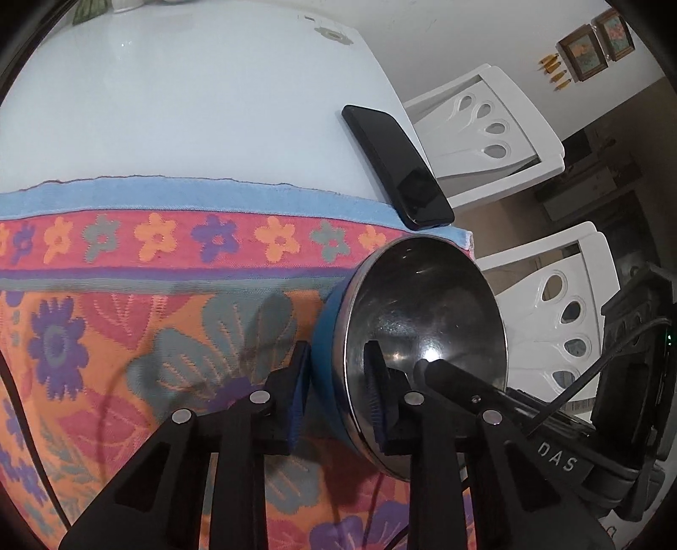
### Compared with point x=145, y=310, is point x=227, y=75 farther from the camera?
yes

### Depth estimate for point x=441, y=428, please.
around 2.4 inches

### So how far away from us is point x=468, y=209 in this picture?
around 17.7 inches

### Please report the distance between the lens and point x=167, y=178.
around 5.3 inches

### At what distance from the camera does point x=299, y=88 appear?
around 9.0 inches

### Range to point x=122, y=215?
around 4.4 inches

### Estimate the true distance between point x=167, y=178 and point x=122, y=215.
around 1.5 inches

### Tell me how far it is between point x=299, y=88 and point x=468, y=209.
around 15.0 inches

